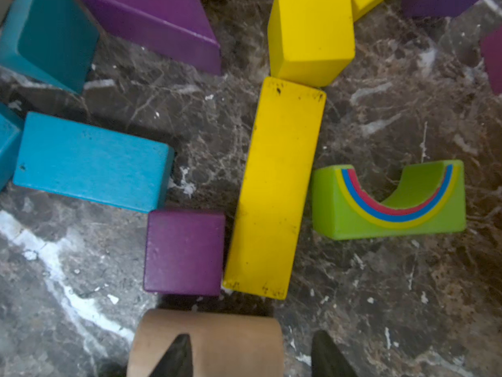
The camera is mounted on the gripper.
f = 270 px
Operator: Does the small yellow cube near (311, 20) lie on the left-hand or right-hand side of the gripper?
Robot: right
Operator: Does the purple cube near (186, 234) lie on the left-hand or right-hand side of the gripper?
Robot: left
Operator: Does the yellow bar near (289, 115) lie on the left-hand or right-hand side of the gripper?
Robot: right
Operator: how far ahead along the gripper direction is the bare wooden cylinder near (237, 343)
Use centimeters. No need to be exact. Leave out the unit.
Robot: 1
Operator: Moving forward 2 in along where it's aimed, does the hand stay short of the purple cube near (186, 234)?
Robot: Nope
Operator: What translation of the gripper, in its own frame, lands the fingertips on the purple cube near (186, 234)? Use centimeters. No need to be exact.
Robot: left: 3; up: 3; forward: 2
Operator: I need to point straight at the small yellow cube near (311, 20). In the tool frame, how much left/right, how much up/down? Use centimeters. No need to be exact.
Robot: right: 2; up: 10
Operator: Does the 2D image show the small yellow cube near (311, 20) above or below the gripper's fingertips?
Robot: Above
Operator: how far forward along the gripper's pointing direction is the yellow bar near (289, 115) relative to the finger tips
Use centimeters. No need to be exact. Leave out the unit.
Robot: 6
